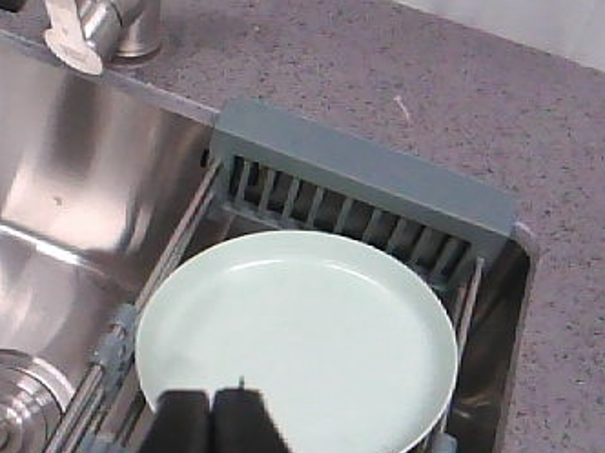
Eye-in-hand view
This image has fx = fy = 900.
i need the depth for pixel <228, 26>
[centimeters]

roughly 63.4 centimeters

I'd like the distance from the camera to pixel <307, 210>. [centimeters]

roughly 59.3 centimeters

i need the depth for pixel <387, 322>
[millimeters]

roughly 543 millimeters

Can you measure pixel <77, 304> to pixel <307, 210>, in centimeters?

roughly 21.7 centimeters

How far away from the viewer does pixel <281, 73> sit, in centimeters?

roughly 61.3 centimeters

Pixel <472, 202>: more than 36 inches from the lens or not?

no

